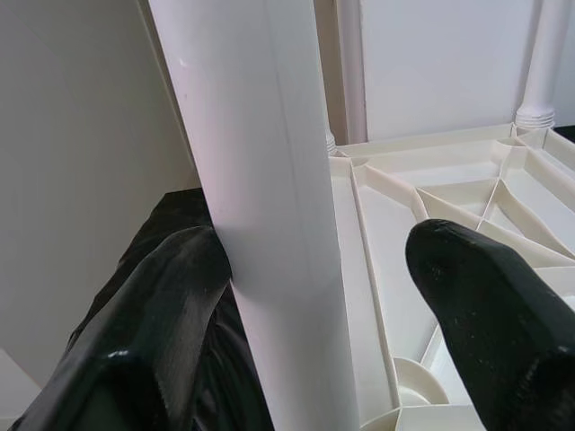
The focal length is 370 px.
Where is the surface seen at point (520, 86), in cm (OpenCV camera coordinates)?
(28.4, -16.0, 44.9)

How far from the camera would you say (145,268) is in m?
0.069

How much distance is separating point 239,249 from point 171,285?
2.6cm

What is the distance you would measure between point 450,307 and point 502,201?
356mm

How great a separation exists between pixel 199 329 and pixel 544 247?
0.313 m

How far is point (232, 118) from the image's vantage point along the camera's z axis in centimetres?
7.4

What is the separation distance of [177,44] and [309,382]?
95 millimetres

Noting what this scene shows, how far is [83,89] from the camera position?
0.829 metres

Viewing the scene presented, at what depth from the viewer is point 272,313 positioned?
98 mm

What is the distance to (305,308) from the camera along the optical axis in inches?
3.75

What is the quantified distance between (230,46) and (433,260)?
2.55 inches

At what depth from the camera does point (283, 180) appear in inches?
3.18

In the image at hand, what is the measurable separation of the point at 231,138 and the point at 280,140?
0.010 metres

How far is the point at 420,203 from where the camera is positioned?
0.387 meters

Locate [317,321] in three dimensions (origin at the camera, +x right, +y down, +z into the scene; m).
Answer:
(0.007, 0.028, 0.098)

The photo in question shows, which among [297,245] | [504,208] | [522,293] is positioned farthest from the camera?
[504,208]

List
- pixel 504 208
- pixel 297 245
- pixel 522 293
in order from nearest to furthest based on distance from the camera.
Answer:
pixel 522 293 < pixel 297 245 < pixel 504 208

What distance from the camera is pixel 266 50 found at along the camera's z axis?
0.069 m

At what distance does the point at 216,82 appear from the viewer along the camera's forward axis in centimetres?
7.1

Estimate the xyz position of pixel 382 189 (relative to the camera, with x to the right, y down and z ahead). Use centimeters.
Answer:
(11.0, -3.1, 43.9)

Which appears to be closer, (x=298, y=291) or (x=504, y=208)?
(x=298, y=291)

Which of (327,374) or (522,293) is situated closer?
(522,293)
